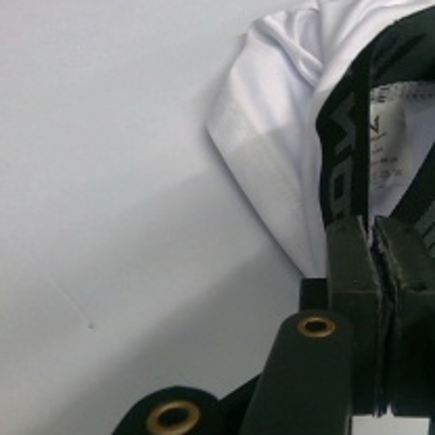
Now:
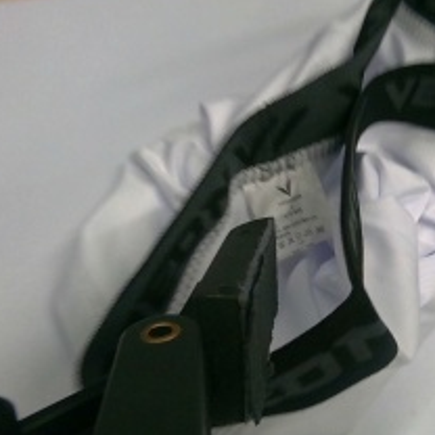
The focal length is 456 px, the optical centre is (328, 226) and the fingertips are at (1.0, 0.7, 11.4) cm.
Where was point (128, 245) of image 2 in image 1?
[268, 92]
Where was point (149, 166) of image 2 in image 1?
[274, 32]
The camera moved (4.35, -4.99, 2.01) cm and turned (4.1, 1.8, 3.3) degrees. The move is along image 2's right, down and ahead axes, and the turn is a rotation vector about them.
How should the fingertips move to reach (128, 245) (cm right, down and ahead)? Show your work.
In image 1: (268, 92)
Lens distortion: small
Corrected for the turn = (268, 92) rotated by (-4.1, -1.8, -3.3) degrees = (248, 130)
Parallax in x = 248 - 128 = 120 px
Pixels from centre = 248 - 328 = -80 px
Depth = (focal length * move right - pixels from centre * move ahead) / parallax = (456 * 4.35 - (-80) * 2.01) / 120 = (1983.6 - (-160.8)) / 120 = 2144.4 / 120 = 17.9 cm
Right of the camera = (x - centre x) * depth / focal length = (128 - 328) * 17.9 / 456 = -7.9 cm
Down from the camera = (y - centre y) * depth / focal length = (245 - 226) * 17.9 / 456 = 0.7 cm
From the fingertips = (right, down, depth) - fingertips = (-7.9, 0.7, 17.9) - (1.0, 0.7, 11.4) = (-8.9, 0.0, 6.5) cm
Is that point where the fingertips would close? no
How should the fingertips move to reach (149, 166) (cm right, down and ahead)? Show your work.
In image 1: (274, 32)
Lens distortion: small
Corrected for the turn = (274, 32) rotated by (-4.1, -1.8, -3.3) degrees = (251, 72)
Parallax in x = 251 - 149 = 102 px
Pixels from centre = 251 - 328 = -77 px
Depth = (focal length * move right - pixels from centre * move ahead) / parallax = (456 * 4.35 - (-77) * 2.01) / 102 = (1983.6 - (-154.77)) / 102 = 2138.37 / 102 = 21.0 cm
Right of the camera = (x - centre x) * depth / focal length = (149 - 328) * 21.0 / 456 = -8.2 cm
Down from the camera = (y - centre y) * depth / focal length = (166 - 226) * 21.0 / 456 = -2.8 cm
From the fingertips = (right, down, depth) - fingertips = (-8.2, -2.8, 21.0) - (1.0, 0.7, 11.4) = (-9.2, -3.5, 9.6) cm
Is that point where the fingertips would close? no
